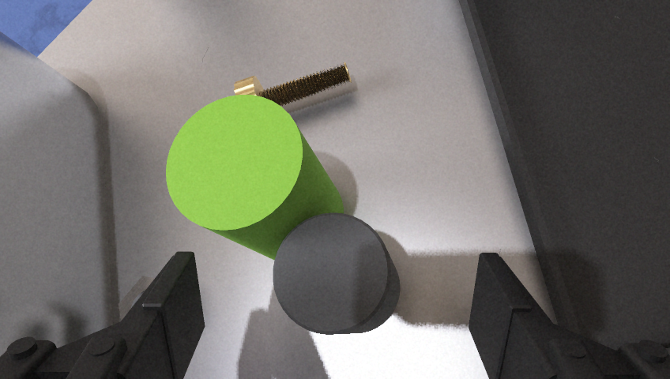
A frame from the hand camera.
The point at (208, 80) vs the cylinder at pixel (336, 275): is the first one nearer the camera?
no
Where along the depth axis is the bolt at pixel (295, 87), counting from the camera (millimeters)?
193mm
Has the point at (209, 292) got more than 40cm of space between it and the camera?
no
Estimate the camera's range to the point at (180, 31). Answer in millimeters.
238mm
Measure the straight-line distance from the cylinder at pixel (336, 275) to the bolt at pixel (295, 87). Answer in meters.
0.098m
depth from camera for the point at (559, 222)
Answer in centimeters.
16.7cm
